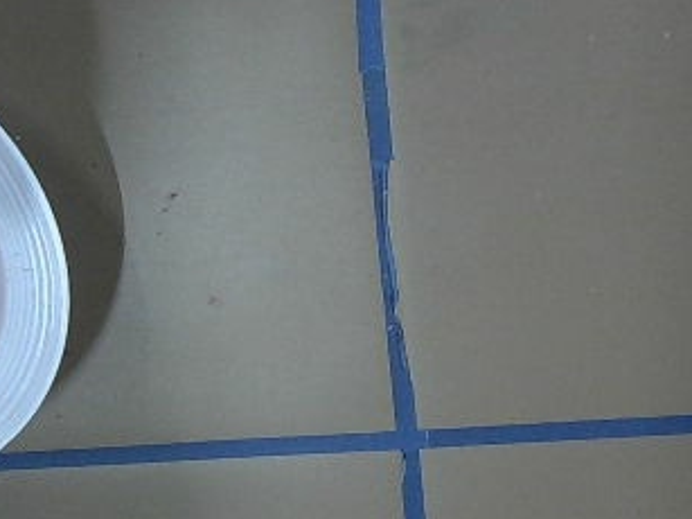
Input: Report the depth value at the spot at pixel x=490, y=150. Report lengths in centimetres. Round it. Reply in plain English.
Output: The camera sees the spot at pixel x=490, y=150 at a depth of 44 centimetres.
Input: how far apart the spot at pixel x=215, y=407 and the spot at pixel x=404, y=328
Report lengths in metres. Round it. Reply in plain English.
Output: Taking depth into account, the spot at pixel x=215, y=407 and the spot at pixel x=404, y=328 are 0.10 metres apart.
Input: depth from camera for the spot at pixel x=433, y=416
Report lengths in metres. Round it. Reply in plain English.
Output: The spot at pixel x=433, y=416 appears at a camera distance of 0.49 metres.
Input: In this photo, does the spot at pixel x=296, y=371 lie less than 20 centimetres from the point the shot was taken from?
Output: No.
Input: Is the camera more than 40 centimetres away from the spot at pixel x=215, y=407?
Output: Yes.
